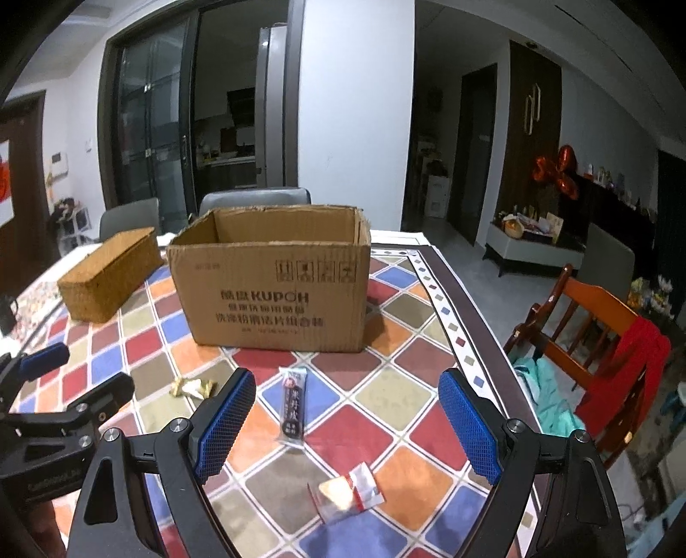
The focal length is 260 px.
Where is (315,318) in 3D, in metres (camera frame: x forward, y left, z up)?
(0.298, 0.035, -0.025)

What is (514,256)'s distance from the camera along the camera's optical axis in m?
1.950

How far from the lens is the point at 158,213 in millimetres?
786

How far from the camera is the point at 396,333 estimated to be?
37.2cm

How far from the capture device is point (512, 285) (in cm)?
198.2

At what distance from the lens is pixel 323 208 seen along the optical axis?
37.0 centimetres

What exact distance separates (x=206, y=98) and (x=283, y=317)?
3912mm

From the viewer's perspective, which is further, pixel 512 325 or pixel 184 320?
pixel 512 325

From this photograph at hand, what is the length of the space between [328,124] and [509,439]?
1451 millimetres

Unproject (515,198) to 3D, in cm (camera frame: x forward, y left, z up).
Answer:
(201.2, -159.5, 92.4)

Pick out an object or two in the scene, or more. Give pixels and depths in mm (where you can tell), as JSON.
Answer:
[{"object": "gold candy", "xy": [193, 387], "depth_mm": 261}, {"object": "dark stick pack", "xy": [294, 408], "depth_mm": 246}, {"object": "clear-and-red packet", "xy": [350, 492]}, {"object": "cardboard box", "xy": [275, 283], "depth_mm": 271}, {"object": "wooden chair", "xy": [600, 335]}]

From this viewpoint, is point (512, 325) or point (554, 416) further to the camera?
point (512, 325)

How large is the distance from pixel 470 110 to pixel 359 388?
3.543m

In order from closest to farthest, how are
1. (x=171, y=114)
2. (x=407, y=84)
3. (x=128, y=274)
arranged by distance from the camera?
(x=128, y=274) → (x=407, y=84) → (x=171, y=114)

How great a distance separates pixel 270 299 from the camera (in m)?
0.282

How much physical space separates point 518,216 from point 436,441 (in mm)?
2348

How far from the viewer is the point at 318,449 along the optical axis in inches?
8.82

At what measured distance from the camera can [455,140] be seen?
9.294ft
